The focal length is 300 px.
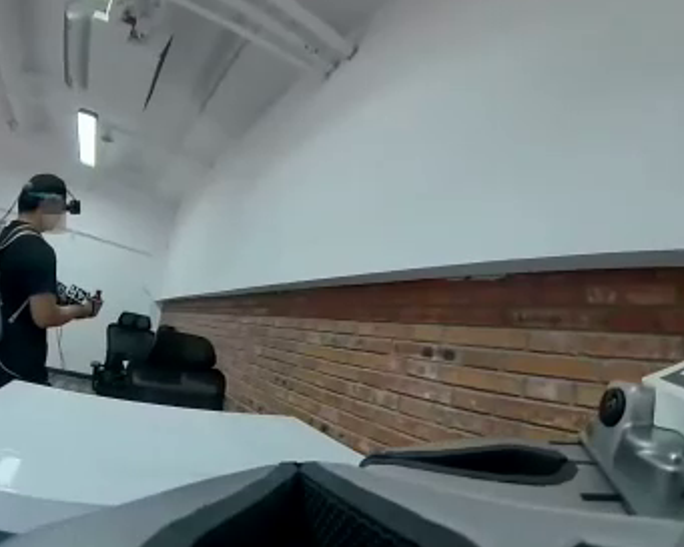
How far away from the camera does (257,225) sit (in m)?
1.884

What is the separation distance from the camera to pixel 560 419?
0.617 meters

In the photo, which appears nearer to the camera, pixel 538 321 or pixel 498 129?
pixel 538 321

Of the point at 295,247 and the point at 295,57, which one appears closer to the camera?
the point at 295,247

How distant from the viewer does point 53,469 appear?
0.412 feet

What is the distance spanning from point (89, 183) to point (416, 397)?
16.382 ft

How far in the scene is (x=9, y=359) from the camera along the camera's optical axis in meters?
0.667

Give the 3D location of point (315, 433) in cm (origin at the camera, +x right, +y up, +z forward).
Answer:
(-3.4, -24.0, 41.4)

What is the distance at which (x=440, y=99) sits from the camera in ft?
3.472

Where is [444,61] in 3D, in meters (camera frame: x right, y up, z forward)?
(0.422, 0.842, 1.096)

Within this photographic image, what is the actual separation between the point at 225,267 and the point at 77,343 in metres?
3.067

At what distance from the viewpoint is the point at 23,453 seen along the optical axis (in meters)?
0.123

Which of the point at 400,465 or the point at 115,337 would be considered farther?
the point at 115,337

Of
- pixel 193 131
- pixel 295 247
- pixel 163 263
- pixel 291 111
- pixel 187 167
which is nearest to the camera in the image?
pixel 295 247

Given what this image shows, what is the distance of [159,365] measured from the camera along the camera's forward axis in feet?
4.171

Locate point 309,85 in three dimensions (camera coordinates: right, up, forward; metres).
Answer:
(-0.187, 1.328, 1.988)

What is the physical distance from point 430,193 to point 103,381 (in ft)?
9.659

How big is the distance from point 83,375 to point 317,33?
4641 millimetres

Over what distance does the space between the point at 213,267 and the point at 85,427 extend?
7.341 feet

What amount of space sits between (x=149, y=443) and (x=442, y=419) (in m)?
0.815

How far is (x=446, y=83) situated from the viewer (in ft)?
3.474

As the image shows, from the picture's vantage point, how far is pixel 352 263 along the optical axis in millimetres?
1142

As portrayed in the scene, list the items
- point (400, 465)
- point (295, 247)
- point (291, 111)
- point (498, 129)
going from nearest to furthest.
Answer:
1. point (400, 465)
2. point (498, 129)
3. point (295, 247)
4. point (291, 111)
